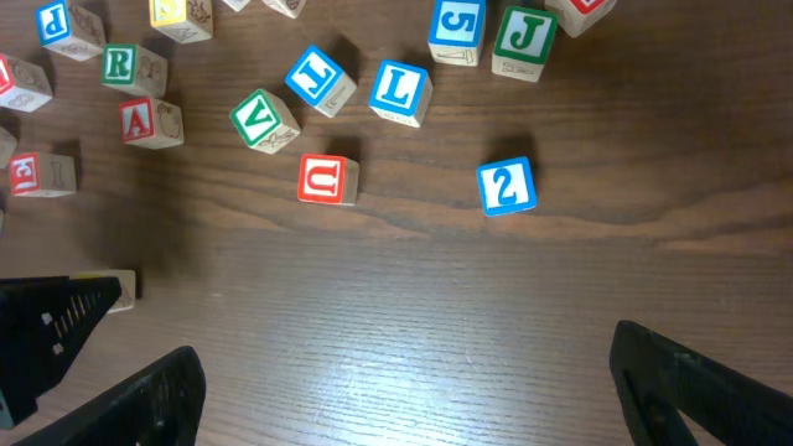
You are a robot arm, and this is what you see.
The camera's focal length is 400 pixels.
**Splitting the image down the middle and listing items per half, on which half's list, right or left, does the block at (524, 39) appear?
a. left b. right**
b

**Looking at the front of a transparency of this image, is the block at (524, 39) on the right or left of the blue-bordered cube at (320, 82)?
a. left b. right**
b

**Seen from the wrist camera, if the arm fetches the blue-bordered cube at (320, 82) and brings it back to the gripper's starting point, is the trip back a move to the left?
a. no b. yes**
a

